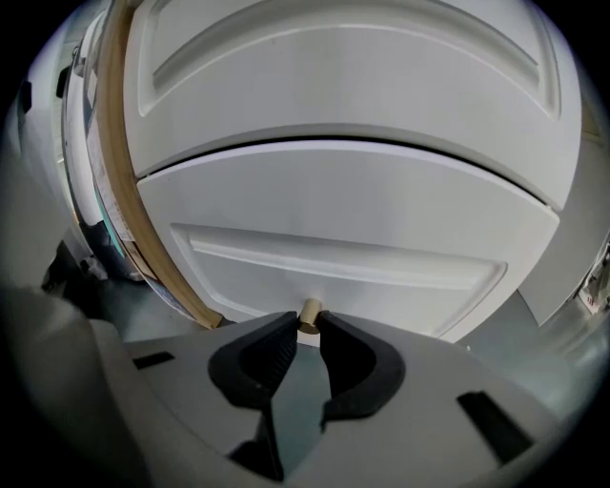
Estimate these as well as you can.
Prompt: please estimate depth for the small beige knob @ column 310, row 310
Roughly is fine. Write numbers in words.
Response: eleven centimetres

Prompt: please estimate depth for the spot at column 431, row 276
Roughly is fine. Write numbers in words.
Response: seven centimetres

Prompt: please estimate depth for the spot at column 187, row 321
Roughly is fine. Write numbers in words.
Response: twenty-six centimetres

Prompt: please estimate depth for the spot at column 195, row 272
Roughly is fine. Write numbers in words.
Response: fourteen centimetres

